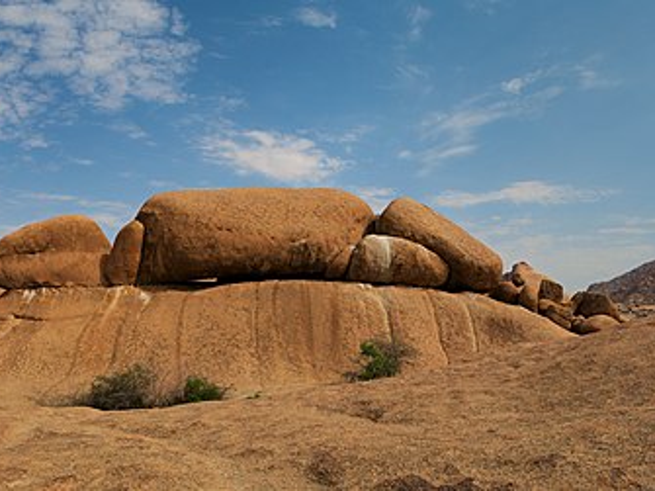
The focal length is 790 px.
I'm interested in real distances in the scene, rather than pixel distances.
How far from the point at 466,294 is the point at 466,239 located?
1.82 metres

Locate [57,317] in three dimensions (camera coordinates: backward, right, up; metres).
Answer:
(-21.86, -7.71, -2.07)

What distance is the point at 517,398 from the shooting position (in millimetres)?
11110

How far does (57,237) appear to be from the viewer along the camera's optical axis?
23067mm

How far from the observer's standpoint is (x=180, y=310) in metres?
21.7

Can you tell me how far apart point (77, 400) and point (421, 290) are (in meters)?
10.2

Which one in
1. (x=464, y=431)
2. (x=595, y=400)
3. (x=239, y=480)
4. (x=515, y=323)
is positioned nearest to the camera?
(x=239, y=480)

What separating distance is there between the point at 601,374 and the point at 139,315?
1358 centimetres

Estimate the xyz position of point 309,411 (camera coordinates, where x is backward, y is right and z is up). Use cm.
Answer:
(-1125, -27, -238)

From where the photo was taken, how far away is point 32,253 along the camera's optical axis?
23.1 meters

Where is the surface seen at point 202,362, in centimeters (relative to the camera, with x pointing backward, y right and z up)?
(-2013, -326, -304)

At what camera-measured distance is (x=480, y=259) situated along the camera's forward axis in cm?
2405

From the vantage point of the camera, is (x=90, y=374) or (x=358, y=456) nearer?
(x=358, y=456)

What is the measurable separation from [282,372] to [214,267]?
410 centimetres

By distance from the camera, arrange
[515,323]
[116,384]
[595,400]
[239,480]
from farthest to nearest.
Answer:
[515,323], [116,384], [595,400], [239,480]

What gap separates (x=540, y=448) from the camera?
23.9 ft

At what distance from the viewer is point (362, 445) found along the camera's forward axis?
8.05 metres

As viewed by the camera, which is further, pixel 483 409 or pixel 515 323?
pixel 515 323

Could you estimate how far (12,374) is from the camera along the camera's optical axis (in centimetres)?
2007

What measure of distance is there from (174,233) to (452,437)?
49.9 feet

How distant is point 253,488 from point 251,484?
0.42 ft

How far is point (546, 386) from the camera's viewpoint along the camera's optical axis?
11.6 metres

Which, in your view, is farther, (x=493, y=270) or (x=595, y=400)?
(x=493, y=270)
